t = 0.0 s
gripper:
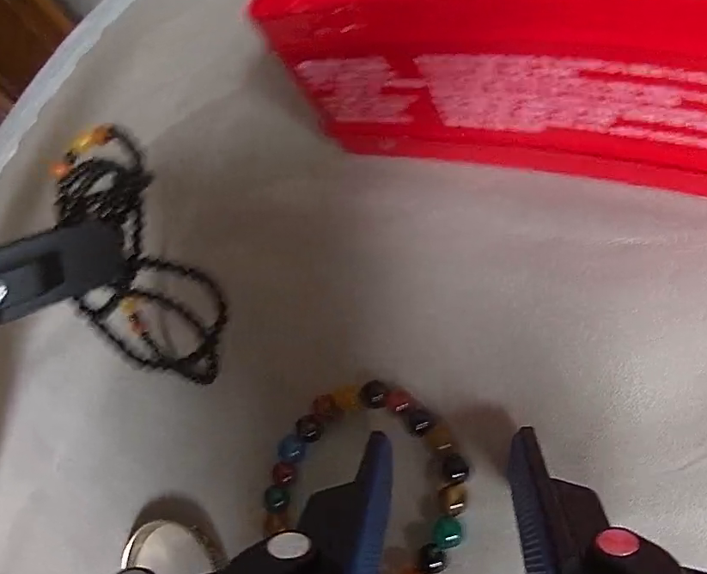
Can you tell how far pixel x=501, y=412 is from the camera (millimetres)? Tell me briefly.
127 millimetres.
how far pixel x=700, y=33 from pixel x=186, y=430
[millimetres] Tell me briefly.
The distance is about 188 millimetres.
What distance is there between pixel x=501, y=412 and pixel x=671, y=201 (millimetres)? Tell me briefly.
78 millimetres or so.
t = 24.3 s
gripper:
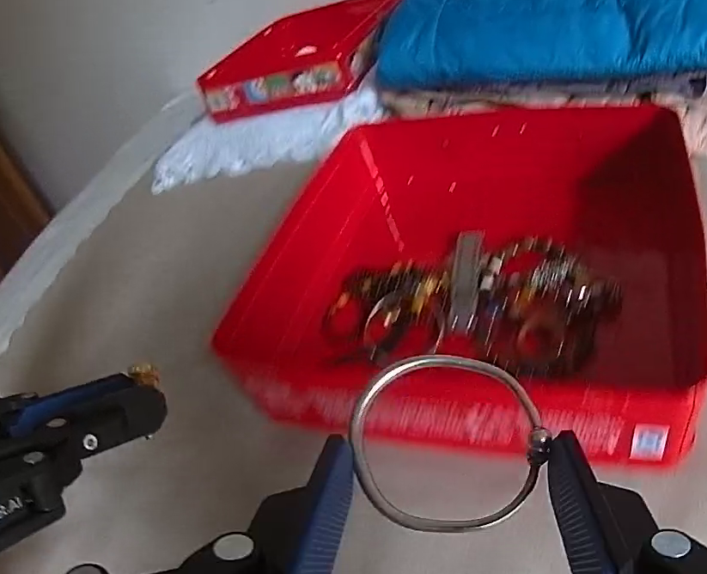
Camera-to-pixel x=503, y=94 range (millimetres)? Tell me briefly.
Somewhere near 445 millimetres.
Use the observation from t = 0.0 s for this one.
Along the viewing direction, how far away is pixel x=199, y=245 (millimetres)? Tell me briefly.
Approximately 213 millimetres.
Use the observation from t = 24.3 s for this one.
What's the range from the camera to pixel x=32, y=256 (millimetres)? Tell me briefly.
I'd estimate 707 millimetres.
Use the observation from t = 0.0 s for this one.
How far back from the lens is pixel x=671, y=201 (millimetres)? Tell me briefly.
Its depth is about 129 millimetres.
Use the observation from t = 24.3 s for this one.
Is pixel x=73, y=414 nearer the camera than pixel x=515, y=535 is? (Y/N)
Y.
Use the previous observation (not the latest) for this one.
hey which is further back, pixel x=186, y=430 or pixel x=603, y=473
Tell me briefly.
My answer is pixel x=186, y=430.
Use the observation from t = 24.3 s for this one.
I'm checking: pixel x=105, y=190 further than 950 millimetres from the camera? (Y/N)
N.
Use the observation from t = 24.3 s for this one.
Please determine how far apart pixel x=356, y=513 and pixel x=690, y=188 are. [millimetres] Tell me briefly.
I get 255 millimetres.
